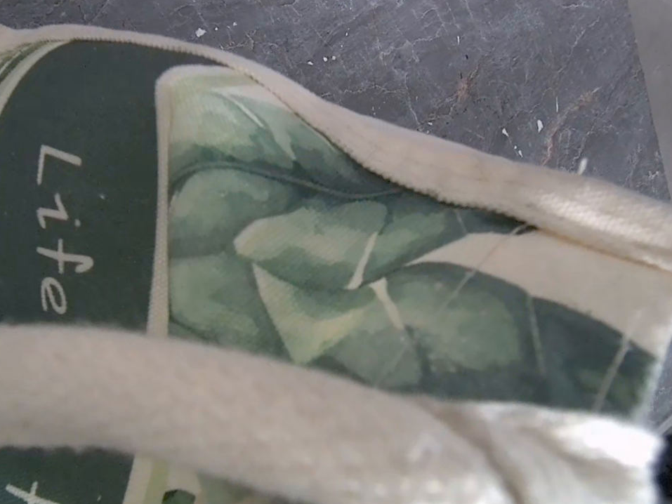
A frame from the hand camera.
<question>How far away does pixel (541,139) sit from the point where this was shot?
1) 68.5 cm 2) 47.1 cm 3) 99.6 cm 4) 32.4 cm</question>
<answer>2)</answer>
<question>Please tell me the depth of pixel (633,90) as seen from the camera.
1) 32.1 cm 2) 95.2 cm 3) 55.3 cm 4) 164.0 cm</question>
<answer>3)</answer>
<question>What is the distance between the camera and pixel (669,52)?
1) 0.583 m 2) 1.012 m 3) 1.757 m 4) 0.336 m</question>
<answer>1)</answer>
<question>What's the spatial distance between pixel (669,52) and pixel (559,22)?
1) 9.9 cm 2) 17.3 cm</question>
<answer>2)</answer>
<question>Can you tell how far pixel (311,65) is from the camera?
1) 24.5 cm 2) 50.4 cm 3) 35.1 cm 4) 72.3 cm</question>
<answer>3)</answer>
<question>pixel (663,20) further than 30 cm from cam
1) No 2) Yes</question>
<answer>2)</answer>
